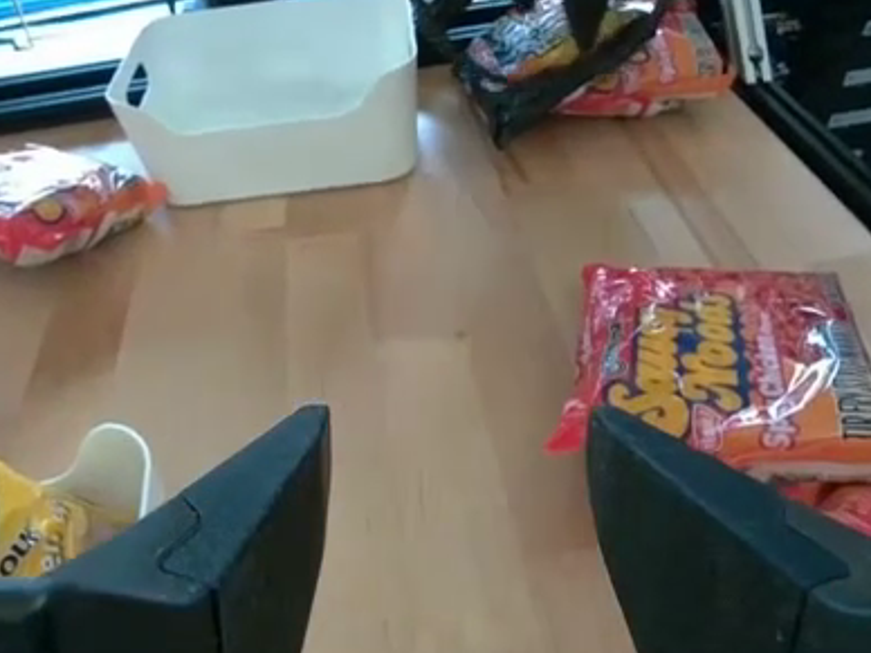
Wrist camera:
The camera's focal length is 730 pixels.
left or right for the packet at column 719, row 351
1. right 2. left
1

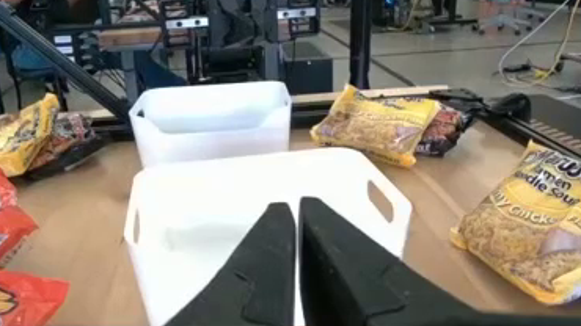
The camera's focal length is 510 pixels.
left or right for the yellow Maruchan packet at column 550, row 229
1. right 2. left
1

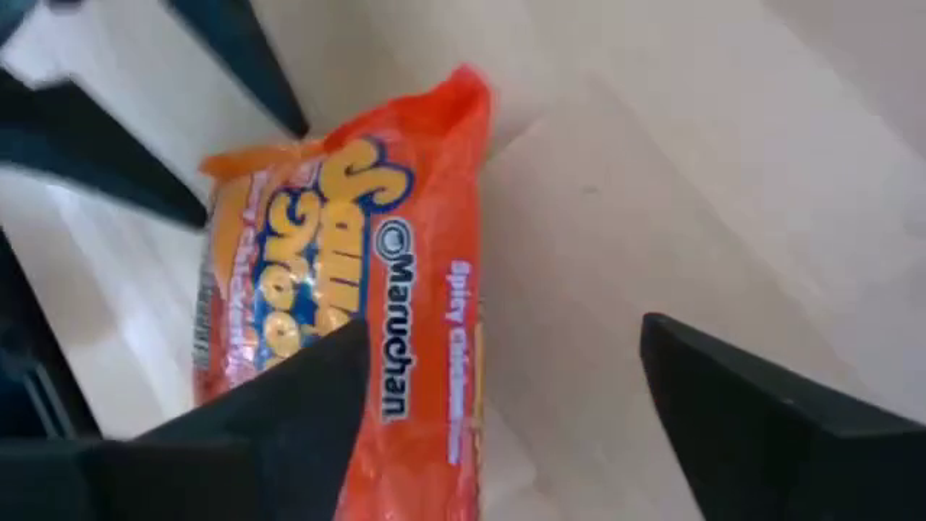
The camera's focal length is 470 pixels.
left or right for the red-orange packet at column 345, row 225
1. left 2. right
1

